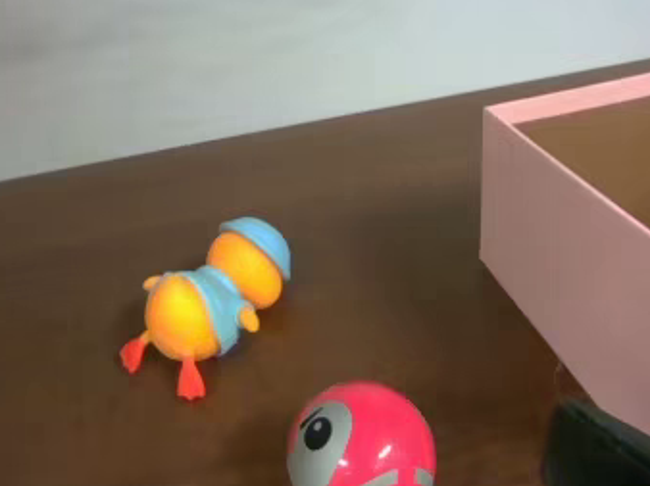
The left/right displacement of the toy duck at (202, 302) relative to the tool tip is 1 in left.
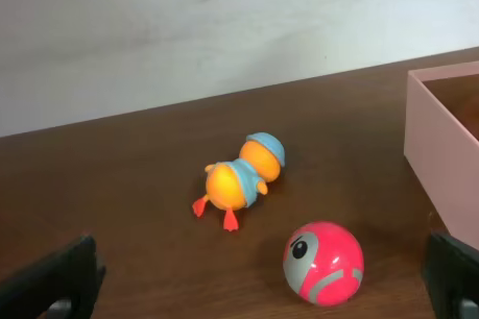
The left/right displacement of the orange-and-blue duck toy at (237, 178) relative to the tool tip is 1 in left.
